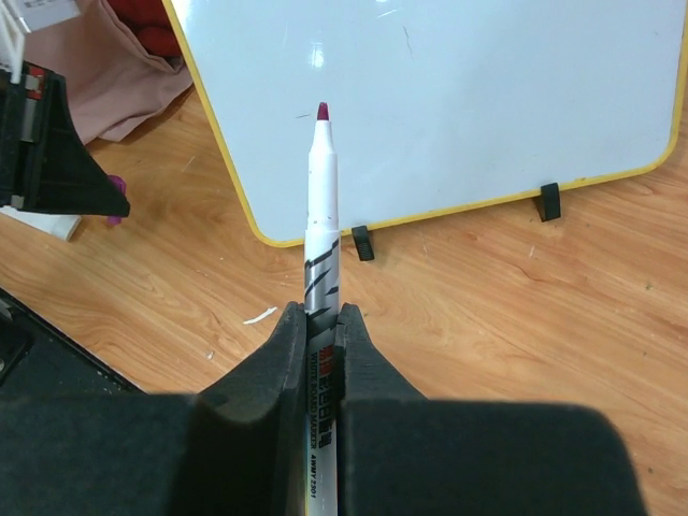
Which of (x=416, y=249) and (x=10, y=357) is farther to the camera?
(x=10, y=357)

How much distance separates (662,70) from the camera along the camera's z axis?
32.7 centimetres

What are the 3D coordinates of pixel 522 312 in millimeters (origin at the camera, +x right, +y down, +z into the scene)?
(146, 44, 375)

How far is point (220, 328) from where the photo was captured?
0.422 meters

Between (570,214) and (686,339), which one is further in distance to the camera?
(570,214)

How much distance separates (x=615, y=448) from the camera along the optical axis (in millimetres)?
34

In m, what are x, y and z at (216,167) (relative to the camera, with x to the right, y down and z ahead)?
(-0.135, -0.096, 0.487)

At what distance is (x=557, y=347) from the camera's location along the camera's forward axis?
0.361 m

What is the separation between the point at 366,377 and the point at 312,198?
0.055 meters

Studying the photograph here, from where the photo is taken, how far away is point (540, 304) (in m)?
0.375

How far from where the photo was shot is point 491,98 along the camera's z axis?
13.34 inches

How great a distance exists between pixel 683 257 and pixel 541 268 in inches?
4.28

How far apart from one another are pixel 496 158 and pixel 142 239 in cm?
35.0

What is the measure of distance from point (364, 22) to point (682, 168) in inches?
11.72

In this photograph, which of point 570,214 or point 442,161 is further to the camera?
point 570,214

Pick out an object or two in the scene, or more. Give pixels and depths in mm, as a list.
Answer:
- white marker [321,204]: 123 mm

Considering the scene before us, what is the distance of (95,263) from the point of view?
47.4 cm

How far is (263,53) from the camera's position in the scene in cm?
32.6
